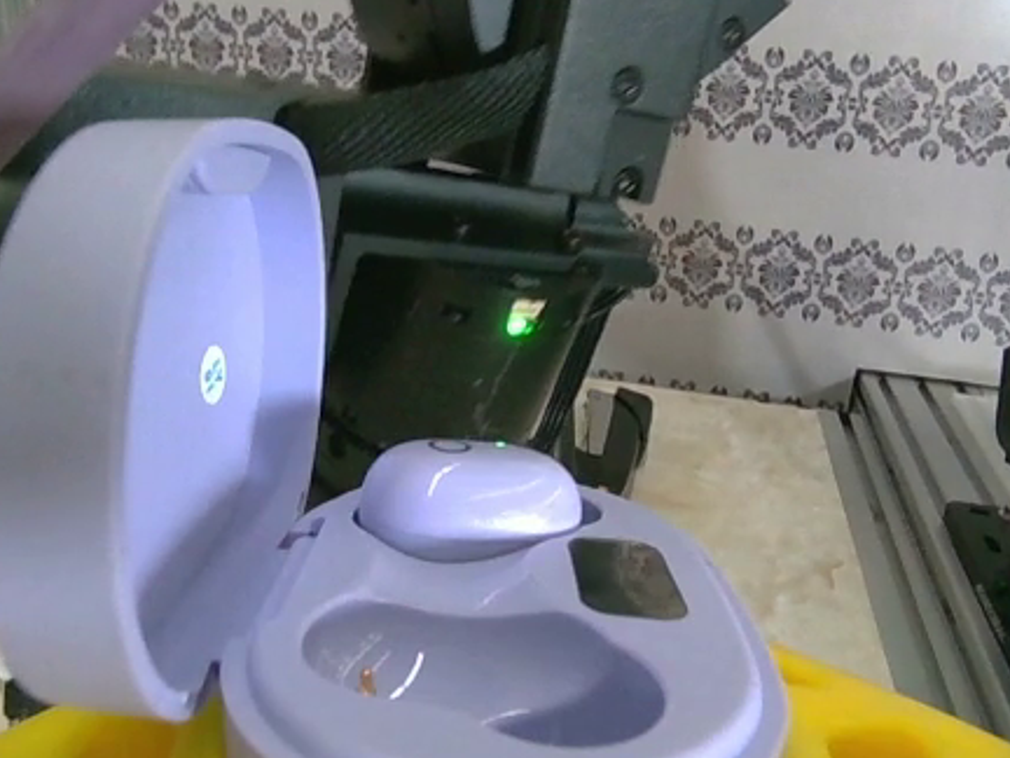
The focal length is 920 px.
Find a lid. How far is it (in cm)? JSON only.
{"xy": [192, 483], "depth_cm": 7.8}
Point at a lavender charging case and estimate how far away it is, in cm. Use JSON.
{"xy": [545, 721], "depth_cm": 6.3}
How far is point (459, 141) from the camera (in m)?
0.164
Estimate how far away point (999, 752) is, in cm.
6.5
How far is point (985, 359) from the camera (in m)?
0.703
